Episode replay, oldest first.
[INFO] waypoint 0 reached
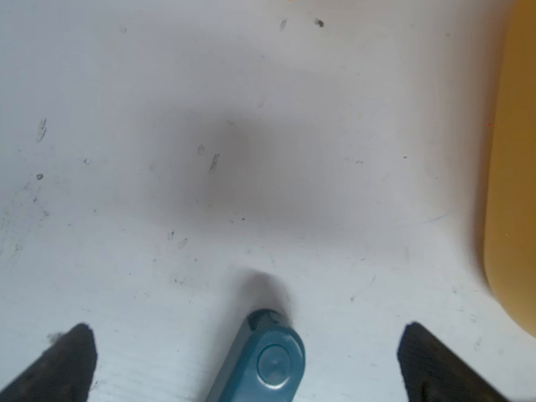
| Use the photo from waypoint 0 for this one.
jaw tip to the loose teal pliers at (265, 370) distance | 6 centimetres. |
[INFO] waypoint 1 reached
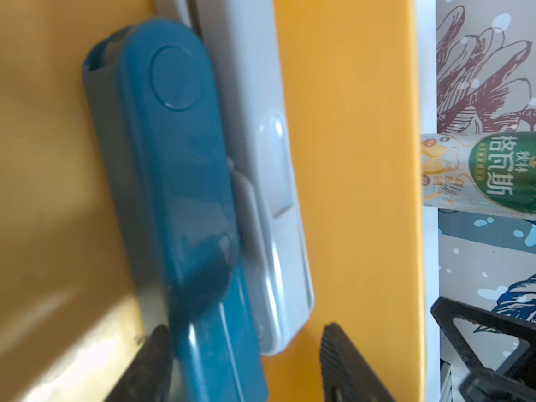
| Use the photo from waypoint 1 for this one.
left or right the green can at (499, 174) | Right. |
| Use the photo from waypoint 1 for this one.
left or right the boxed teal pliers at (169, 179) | Left. |
